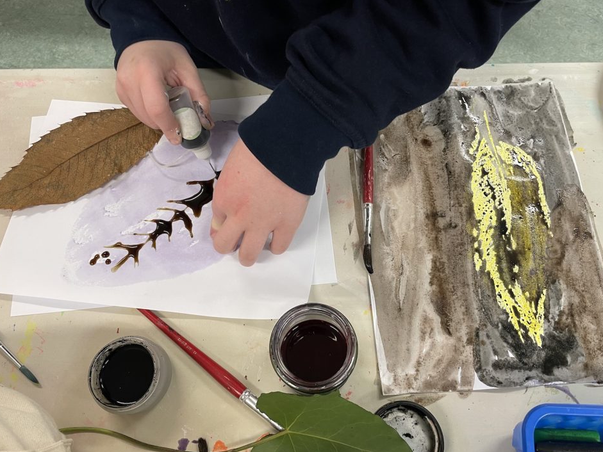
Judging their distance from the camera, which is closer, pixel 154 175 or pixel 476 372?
pixel 476 372

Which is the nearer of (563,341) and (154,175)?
(563,341)

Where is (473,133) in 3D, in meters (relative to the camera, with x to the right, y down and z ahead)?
(0.24, -0.13, 0.60)

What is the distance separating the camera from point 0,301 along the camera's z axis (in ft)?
1.79

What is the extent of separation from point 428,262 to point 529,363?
0.52 feet

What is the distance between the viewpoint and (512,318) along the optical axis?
0.51m

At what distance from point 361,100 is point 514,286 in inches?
11.8

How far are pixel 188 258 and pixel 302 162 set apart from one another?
0.68 feet

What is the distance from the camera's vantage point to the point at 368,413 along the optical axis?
1.22 feet

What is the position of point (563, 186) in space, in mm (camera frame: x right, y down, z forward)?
(350, -53, 572)

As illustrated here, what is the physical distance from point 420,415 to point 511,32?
28.1 inches

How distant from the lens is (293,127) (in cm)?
43

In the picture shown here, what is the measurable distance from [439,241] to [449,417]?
0.20 metres

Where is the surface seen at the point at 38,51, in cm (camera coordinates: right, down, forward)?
(-53, -35, 87)

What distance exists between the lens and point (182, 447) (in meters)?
0.48

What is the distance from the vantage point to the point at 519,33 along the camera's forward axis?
0.80 metres

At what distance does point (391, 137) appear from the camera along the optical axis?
602mm

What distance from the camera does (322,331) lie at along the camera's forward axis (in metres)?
0.49

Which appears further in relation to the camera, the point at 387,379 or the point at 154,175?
the point at 154,175

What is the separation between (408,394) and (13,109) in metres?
0.68

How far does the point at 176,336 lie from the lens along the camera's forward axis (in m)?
0.51
